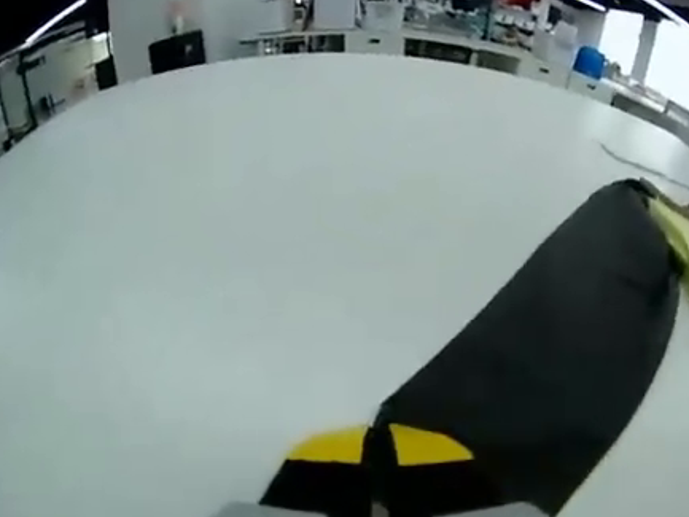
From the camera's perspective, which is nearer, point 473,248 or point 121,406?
point 121,406

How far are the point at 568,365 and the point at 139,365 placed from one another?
21.6 centimetres

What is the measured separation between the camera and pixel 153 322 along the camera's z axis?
0.166 metres

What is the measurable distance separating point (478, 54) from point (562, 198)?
10.151 feet

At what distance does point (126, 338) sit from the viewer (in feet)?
0.517

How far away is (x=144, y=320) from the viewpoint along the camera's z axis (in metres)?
0.167

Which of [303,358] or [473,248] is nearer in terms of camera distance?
[303,358]

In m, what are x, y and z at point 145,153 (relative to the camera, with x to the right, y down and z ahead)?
(-0.248, -0.135, 0.354)

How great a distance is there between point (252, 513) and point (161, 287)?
161mm

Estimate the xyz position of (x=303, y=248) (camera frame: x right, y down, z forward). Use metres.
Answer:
(-0.026, -0.006, 0.207)

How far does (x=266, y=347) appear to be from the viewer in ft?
0.508

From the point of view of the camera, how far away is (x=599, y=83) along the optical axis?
1682 mm

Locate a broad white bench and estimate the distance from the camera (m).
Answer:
(201, 231), 0.225 m

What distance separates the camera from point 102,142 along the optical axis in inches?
16.97

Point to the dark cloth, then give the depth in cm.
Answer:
(551, 360), 13.3 cm

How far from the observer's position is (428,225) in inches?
8.85

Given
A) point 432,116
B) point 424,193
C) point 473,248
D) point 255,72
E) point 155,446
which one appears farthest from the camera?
point 255,72

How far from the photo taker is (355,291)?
0.180 meters

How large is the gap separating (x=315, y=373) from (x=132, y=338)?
0.107 metres
